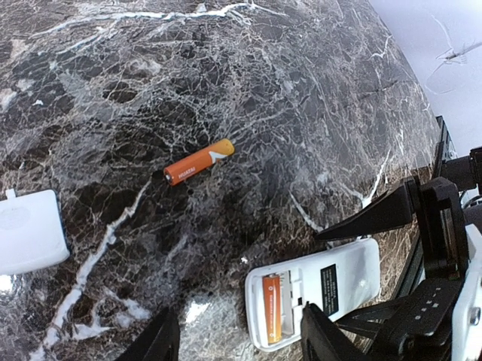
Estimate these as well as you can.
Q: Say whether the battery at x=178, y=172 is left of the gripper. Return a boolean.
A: True
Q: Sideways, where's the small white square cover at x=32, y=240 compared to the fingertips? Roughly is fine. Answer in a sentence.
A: The left/right displacement of the small white square cover at x=32, y=240 relative to the tool tip is 10 cm to the left.
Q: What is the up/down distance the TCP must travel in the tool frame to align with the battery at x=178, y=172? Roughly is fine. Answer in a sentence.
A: According to the wrist camera, the battery at x=178, y=172 sits relative to the claw's center line at 4 cm up.
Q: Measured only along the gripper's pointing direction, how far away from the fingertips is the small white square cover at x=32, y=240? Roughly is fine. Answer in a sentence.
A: Moving straight along its axis, the tool tip reaches the level of the small white square cover at x=32, y=240 after 1 cm.
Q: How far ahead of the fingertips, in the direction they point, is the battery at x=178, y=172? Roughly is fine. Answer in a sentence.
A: The forward distance from the fingertips along the gripper's axis to the battery at x=178, y=172 is 6 cm.
